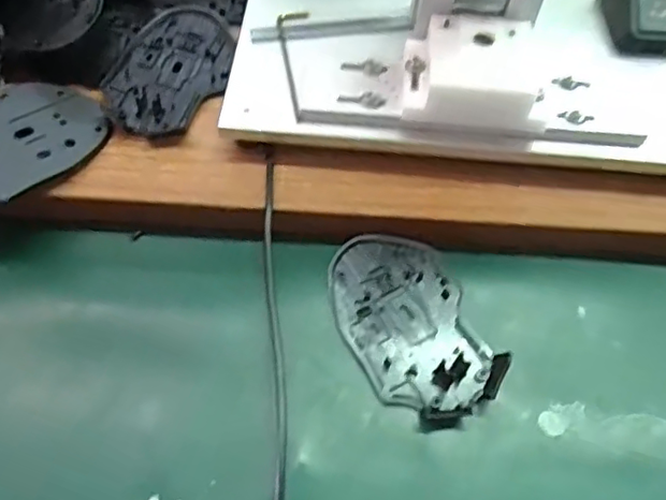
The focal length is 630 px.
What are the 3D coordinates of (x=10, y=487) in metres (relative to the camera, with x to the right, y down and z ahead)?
(-0.165, 0.122, 0.314)

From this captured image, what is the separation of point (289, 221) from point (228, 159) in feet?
0.20

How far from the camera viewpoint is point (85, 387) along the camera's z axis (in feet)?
1.11

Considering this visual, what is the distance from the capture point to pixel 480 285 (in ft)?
1.25

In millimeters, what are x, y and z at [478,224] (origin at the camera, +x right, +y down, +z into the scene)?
(89, -15, 393)

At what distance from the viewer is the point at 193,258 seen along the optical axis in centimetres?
38.4

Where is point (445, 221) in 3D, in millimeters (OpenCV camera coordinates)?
(68, -17, 393)

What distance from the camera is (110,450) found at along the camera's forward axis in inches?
12.73

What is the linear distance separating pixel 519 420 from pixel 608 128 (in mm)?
179

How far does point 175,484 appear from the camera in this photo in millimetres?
314

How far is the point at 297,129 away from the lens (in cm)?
38.7

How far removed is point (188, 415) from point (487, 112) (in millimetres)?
235

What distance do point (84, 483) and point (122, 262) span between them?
12.7 centimetres

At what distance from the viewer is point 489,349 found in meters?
0.36

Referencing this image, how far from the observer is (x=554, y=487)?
1.072 feet

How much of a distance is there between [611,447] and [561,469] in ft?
0.10

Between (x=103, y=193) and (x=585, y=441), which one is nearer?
(x=585, y=441)

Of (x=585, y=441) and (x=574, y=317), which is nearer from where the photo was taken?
(x=585, y=441)

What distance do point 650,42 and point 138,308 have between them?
0.37 m

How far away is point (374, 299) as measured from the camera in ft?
1.22
